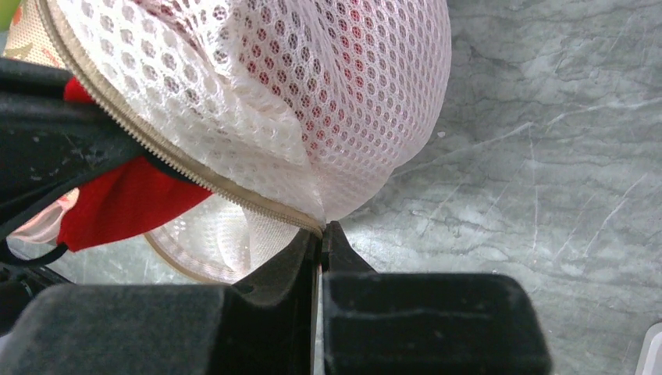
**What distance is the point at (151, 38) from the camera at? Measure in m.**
0.073 m.

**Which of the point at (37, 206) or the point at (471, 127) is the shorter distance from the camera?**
The point at (37, 206).

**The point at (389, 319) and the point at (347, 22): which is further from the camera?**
The point at (347, 22).

